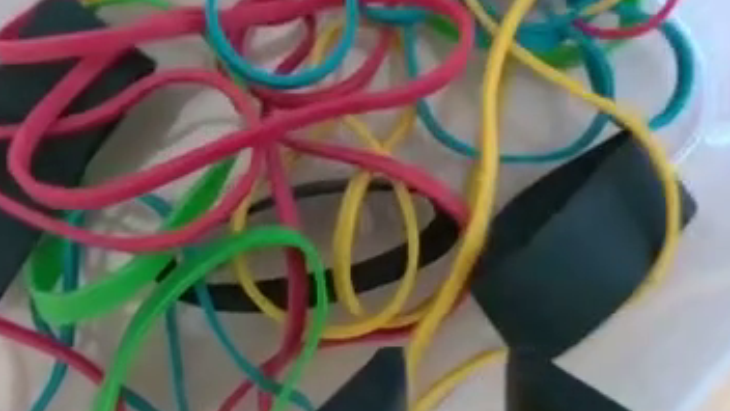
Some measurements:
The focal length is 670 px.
Estimate the distance that separates the point at (399, 171) and the point at (656, 399). I need it in metres. No need to be exact.
0.09
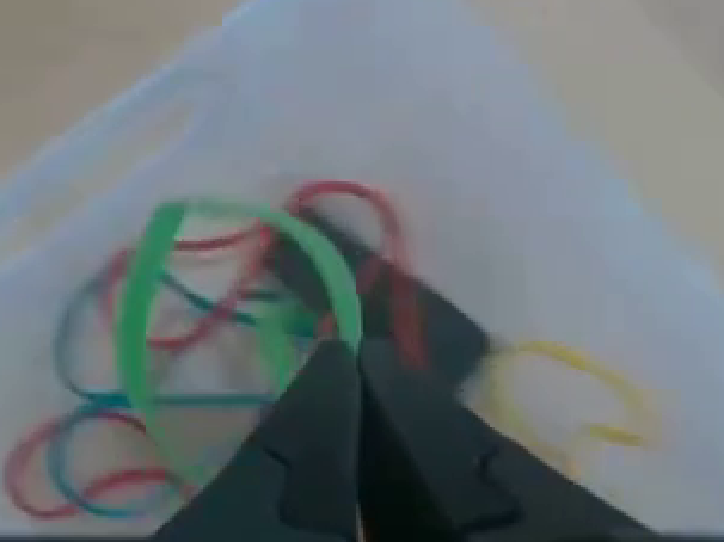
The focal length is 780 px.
Estimate the distance that separates the point at (304, 32) and the point at (672, 440). I need it in metres. No need to be exact.
0.16
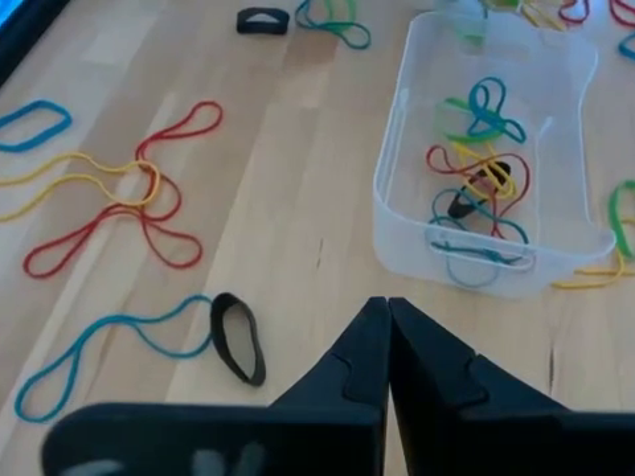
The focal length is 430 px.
Estimate the distance that separates the point at (449, 95) and the point at (154, 344). I need it in metres. No need to be exact.
0.33
